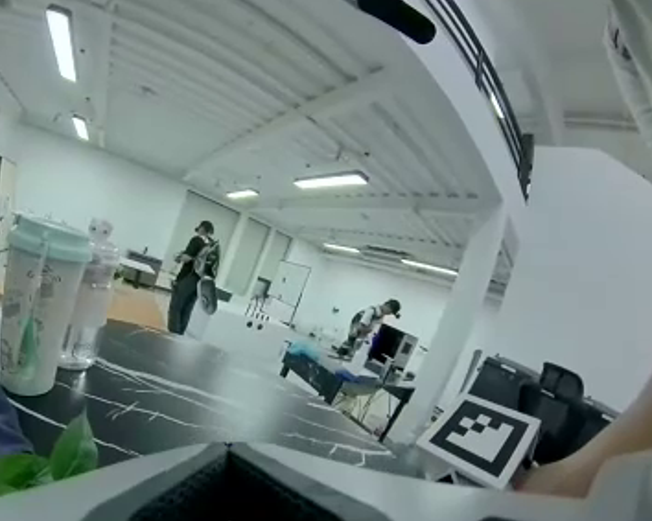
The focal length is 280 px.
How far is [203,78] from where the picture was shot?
2.67 metres

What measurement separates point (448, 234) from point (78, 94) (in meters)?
6.45

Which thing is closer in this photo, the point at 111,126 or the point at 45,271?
the point at 45,271

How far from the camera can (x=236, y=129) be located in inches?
147.20

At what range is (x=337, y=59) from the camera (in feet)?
7.10

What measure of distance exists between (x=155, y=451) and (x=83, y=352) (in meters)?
0.18

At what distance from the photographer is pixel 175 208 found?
223.97 inches

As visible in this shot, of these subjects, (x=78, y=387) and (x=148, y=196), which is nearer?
(x=78, y=387)

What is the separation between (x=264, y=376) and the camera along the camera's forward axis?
1.966 feet

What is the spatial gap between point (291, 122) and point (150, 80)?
6.039 ft

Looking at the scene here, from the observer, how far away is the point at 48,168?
12.763 feet

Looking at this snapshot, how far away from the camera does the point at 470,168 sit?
2602 millimetres

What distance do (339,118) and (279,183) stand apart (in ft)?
8.67

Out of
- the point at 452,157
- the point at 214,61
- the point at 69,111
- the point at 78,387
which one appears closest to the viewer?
the point at 78,387

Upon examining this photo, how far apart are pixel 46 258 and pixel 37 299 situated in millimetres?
41

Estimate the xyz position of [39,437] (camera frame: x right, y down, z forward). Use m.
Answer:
(-0.255, 0.162, 0.132)

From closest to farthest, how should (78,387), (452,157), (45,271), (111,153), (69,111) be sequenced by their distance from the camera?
(45,271), (78,387), (452,157), (69,111), (111,153)

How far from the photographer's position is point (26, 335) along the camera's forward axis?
0.16 meters

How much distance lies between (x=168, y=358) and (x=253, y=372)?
0.21 meters

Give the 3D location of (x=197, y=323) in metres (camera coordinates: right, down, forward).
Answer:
(-1.934, 0.948, 3.889)

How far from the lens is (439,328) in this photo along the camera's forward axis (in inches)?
115.37

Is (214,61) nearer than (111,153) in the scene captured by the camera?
Yes

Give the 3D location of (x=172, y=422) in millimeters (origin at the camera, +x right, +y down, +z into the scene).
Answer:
(-187, 210, 280)
